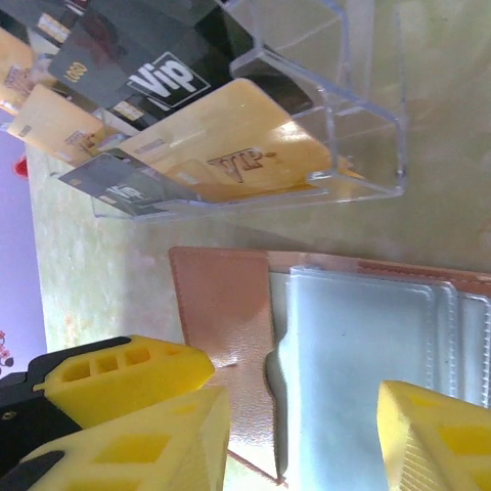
After rotating the image 180 degrees, would the wallet at pixel 221,283 be shown higher than the black card at pixel 114,178? yes
If this image were projected onto a thin screen and watched from behind the screen, would the black card at pixel 114,178 appear to the left or right of the wallet at pixel 221,283? right
Assuming identical actual sizes, which would cover more pixels: the gold card at pixel 232,145 or the black card at pixel 114,178? the gold card
Which has fewer pixel columns between it and the image's right edge: the gold card at pixel 232,145 or the black card at pixel 114,178? the gold card
